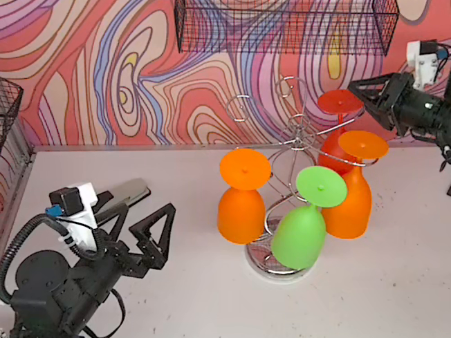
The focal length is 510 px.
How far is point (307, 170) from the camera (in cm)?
75.5
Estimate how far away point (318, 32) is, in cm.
106.2
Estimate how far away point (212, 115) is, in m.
1.218
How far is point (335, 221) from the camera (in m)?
0.843
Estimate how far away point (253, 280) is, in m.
1.010
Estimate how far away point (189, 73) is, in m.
1.130
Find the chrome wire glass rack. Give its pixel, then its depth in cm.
(283, 102), 119.9 cm
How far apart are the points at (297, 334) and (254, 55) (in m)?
0.592
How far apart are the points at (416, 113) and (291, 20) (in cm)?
40.7
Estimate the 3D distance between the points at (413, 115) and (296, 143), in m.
0.182
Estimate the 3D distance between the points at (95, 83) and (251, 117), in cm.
36.9
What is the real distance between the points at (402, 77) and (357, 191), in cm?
19.0
